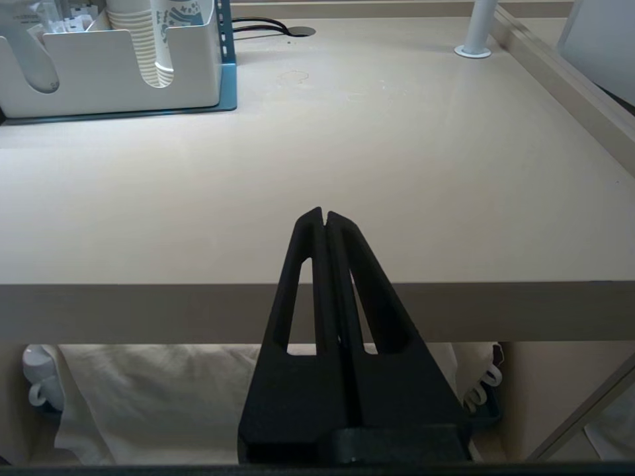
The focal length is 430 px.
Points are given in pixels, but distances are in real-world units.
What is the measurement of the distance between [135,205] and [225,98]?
9.23 inches

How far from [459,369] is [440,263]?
1.221 feet

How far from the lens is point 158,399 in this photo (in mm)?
684

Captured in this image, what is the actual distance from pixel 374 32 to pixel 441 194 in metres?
0.477

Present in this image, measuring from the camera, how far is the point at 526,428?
0.676 meters

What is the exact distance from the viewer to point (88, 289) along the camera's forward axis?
33.9cm

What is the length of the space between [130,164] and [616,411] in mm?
834

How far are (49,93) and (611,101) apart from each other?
0.680 metres

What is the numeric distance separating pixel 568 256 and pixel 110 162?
45.9 centimetres

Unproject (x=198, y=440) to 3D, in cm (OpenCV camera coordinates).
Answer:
(-20.1, 34.1, 70.7)

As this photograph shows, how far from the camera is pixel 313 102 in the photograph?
0.579 meters

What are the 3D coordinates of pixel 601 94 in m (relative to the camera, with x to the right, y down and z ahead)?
(0.345, -0.175, 0.552)

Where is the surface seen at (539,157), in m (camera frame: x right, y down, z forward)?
(0.242, -0.089, 0.493)

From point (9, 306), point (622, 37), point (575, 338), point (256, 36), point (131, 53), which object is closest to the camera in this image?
point (9, 306)

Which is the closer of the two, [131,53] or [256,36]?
[131,53]

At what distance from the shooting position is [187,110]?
0.552m

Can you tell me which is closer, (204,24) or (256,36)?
(204,24)

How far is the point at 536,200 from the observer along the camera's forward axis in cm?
43.4

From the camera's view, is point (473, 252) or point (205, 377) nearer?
point (473, 252)

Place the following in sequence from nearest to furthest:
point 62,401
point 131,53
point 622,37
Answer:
point 131,53 < point 622,37 < point 62,401

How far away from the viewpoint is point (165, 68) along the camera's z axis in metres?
0.519

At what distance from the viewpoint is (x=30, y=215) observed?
1.297 ft

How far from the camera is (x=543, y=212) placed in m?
0.420
